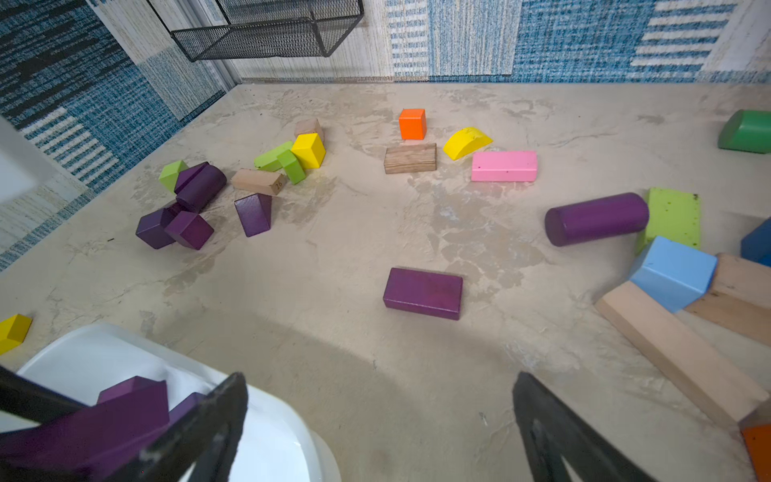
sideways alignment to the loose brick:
3 centimetres right
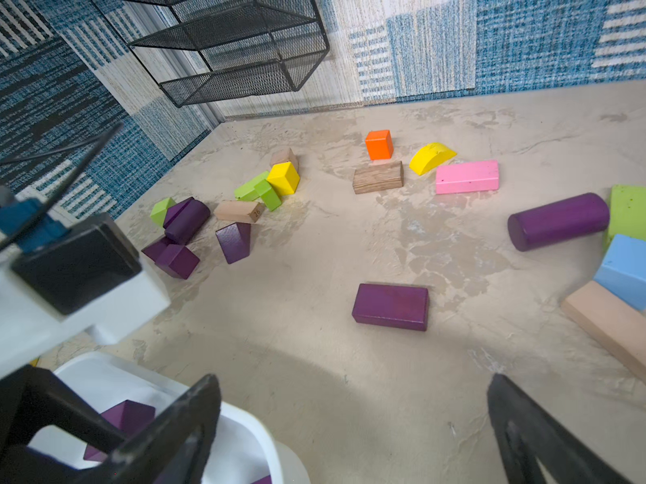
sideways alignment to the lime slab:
21 centimetres right
